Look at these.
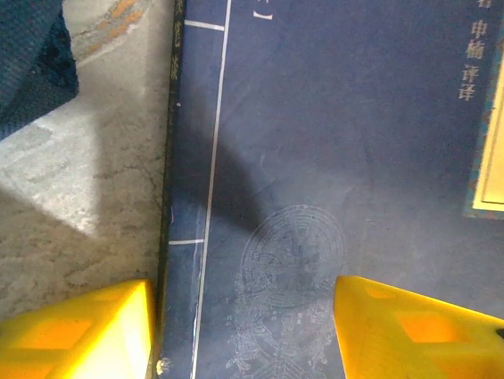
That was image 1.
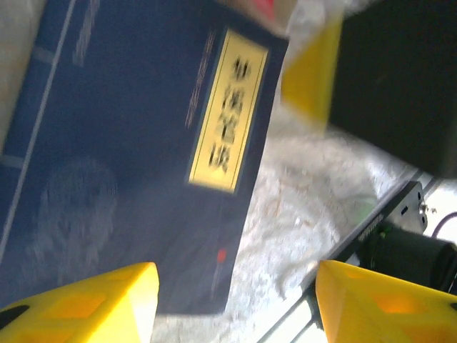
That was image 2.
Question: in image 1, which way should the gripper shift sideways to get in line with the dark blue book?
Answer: right

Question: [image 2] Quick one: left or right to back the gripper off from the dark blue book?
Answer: right

